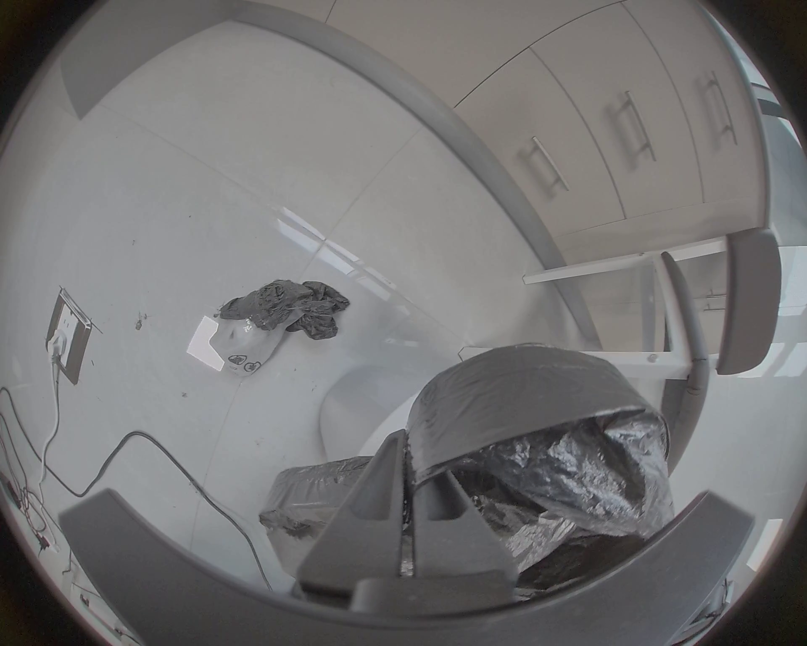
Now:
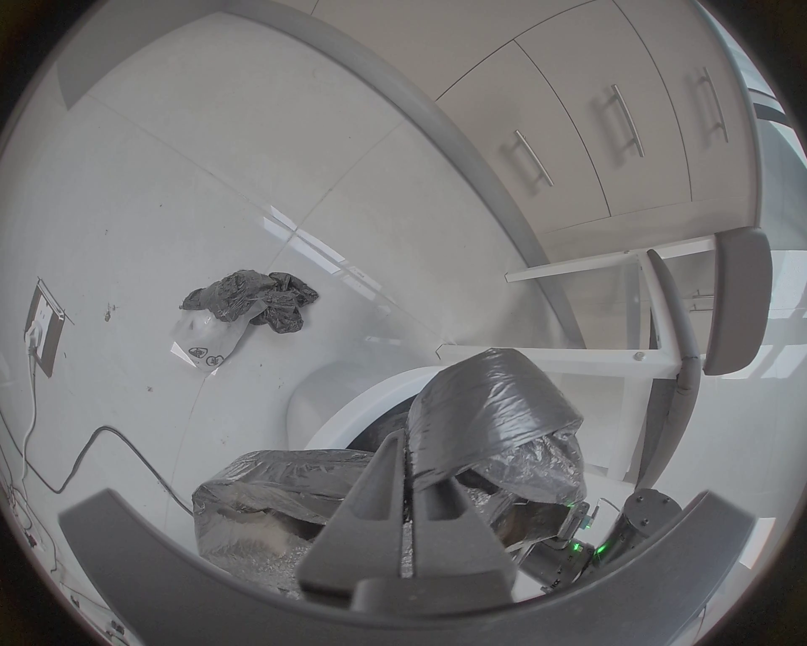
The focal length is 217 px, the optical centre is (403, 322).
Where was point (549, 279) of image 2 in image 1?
[566, 281]
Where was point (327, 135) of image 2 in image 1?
[349, 145]
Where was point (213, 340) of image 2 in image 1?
[253, 347]
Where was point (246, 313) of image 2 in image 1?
[284, 321]
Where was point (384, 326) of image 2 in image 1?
[410, 330]
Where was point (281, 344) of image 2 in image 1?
[315, 349]
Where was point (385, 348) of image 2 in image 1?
[411, 351]
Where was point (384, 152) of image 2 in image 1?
[404, 161]
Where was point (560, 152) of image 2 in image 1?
[576, 157]
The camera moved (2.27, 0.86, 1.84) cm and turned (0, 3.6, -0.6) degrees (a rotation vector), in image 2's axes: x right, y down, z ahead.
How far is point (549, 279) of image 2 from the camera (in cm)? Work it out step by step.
Match in image 1: (566, 281)
Lens distortion: too large to triangulate
Depth by eye ~ 72.3 cm
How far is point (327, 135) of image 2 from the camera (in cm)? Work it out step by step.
Match in image 1: (349, 145)
Lens distortion: too large to triangulate
Depth by eye ~ 33.3 cm
